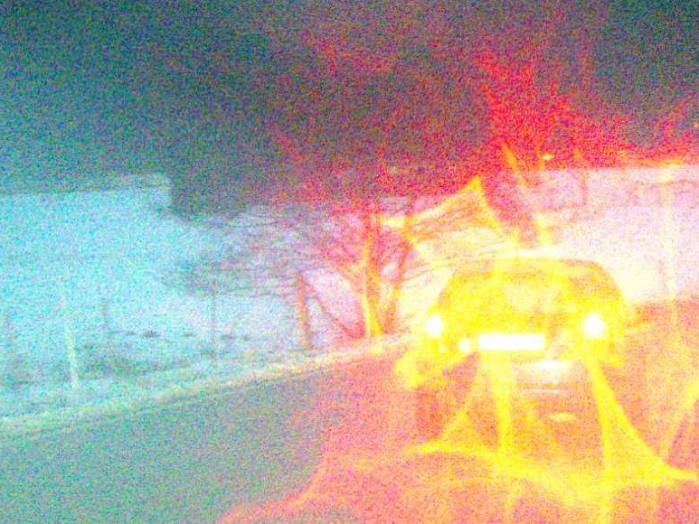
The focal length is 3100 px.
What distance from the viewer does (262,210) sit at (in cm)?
6784

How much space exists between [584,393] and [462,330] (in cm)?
109

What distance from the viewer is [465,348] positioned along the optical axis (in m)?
24.3

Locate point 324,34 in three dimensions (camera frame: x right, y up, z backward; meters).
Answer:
(-0.54, 4.85, -66.73)

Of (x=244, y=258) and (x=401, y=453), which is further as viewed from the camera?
(x=244, y=258)

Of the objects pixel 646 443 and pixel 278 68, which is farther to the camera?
pixel 278 68

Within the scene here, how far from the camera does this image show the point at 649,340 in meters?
24.0

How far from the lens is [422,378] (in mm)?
24257

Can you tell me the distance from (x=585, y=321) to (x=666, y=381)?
79 centimetres

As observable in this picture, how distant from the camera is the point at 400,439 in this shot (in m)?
24.3

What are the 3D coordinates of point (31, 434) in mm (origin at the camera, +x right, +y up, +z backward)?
(-2650, -1422, -25711)

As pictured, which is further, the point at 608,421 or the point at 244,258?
the point at 244,258

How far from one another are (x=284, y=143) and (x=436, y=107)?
5.63 metres

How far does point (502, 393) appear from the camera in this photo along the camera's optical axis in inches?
950

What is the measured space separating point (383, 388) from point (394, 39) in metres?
44.4

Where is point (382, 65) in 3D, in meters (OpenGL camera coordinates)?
(0.72, 4.29, -68.17)

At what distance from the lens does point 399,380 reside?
24.2m

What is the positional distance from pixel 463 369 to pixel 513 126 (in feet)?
138

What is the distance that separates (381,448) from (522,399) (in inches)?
46.6

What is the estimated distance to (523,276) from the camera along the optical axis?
79.4ft

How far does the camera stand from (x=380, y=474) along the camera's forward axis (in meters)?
23.6
